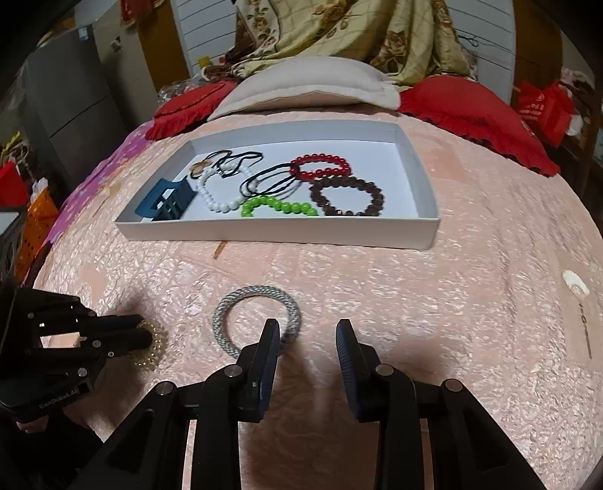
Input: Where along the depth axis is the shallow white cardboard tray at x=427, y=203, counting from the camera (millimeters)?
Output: roughly 171 mm
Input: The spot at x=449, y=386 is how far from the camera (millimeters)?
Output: roughly 62 mm
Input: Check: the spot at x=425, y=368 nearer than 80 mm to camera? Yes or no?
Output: no
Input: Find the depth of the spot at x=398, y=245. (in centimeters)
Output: roughly 17.1 cm
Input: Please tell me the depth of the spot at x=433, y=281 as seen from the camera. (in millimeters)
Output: roughly 152 mm
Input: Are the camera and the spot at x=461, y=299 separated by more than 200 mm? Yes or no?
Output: no
